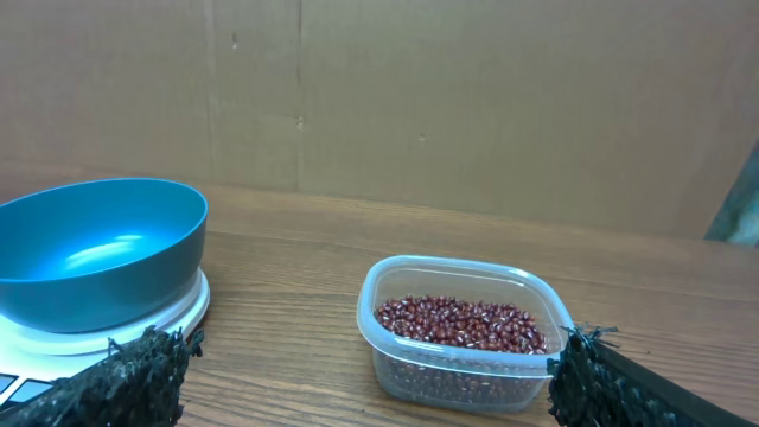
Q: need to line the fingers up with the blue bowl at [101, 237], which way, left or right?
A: left
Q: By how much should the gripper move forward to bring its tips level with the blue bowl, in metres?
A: 0.256
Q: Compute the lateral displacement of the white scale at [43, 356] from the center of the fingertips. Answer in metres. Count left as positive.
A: 0.240
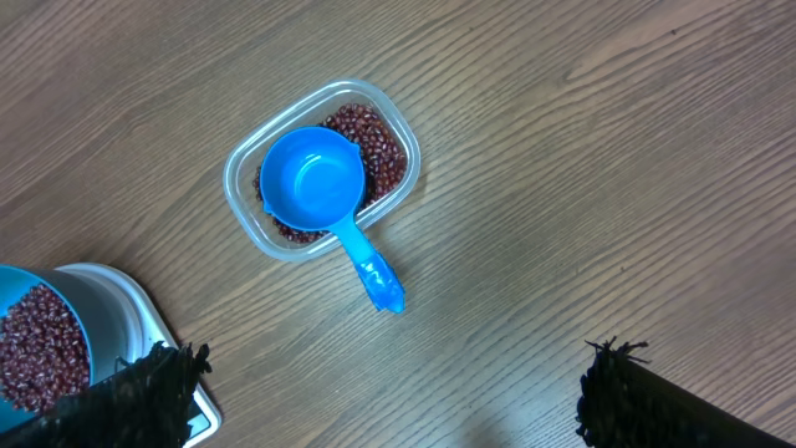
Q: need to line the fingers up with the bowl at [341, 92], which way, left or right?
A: left
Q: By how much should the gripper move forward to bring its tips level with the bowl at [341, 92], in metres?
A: 0.290
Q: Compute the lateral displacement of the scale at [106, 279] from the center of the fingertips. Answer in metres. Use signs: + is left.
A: 0.284
